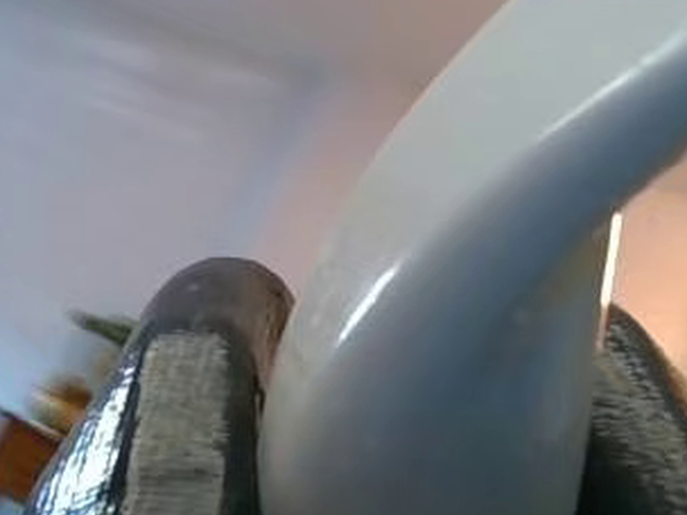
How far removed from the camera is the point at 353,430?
2.20 inches

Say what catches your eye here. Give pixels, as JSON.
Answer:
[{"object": "white looped dustpan handle", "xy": [525, 159]}]

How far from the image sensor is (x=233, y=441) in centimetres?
6.3

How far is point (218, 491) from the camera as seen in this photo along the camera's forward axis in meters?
0.059

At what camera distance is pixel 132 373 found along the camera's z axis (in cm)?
6.7

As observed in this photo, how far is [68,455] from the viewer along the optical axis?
0.063 meters

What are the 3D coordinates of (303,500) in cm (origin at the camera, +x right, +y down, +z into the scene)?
(-0.3, 1.5, 5.8)

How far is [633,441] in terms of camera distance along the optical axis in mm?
65

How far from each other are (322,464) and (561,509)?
0.016 m

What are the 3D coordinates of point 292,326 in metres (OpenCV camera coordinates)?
(-0.003, 0.005, 0.062)

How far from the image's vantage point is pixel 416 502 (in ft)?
0.186

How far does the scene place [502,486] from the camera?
0.187ft
